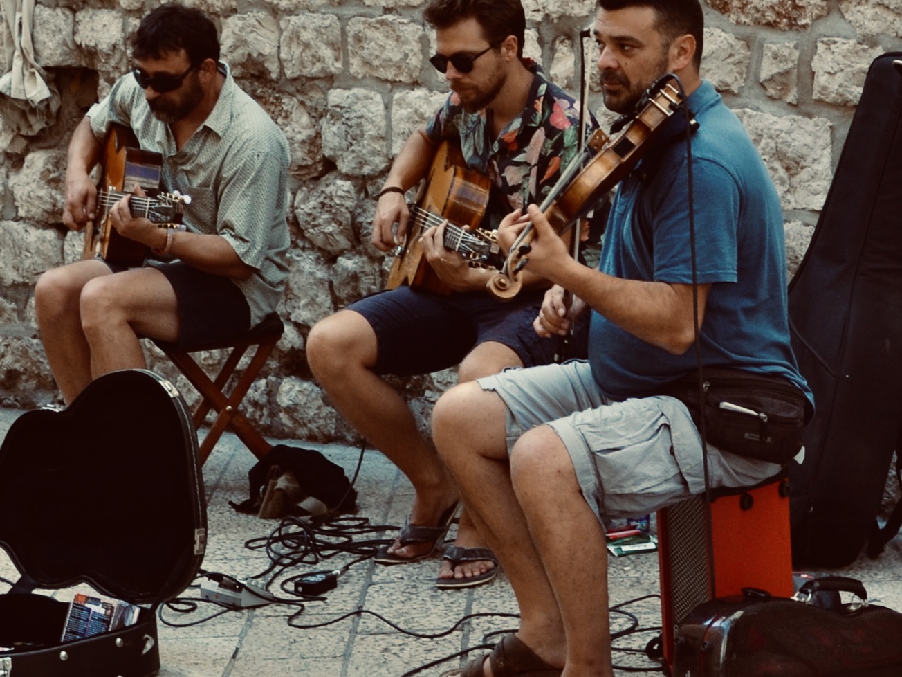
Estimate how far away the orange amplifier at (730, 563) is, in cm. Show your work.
Edge pixels: (672, 505), (672, 664)
Physical size ≈ 27.2 cm
Size in the image = 664 − 505 = 159 px
Focal length ≈ 2040 px
Distance from the camera = focal length × physical size / size in the image = 2040 × 27.2 / 159 = 349.0 cm
